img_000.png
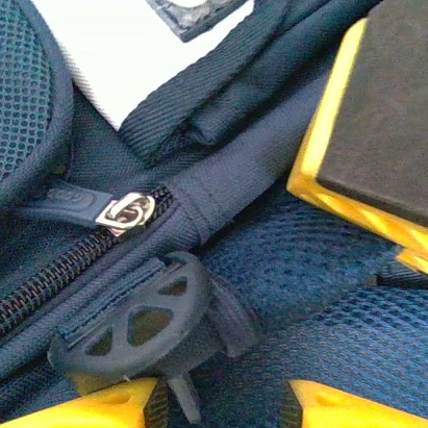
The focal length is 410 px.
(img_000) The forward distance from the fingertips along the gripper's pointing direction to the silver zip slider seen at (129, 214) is 22 mm.
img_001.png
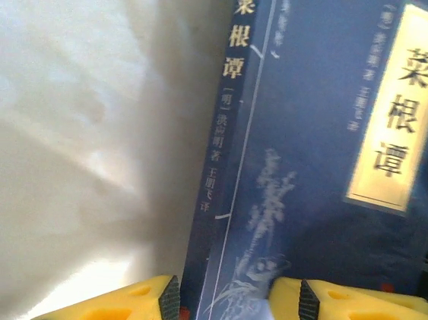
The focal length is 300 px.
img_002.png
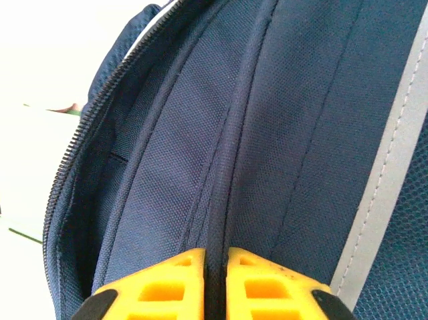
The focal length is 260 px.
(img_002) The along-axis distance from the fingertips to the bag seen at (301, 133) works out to 25 mm.
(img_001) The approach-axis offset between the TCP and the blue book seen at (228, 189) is 13 mm.
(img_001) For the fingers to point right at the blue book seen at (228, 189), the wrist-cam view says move up.
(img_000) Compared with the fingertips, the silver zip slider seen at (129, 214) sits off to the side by 23 mm to the left.
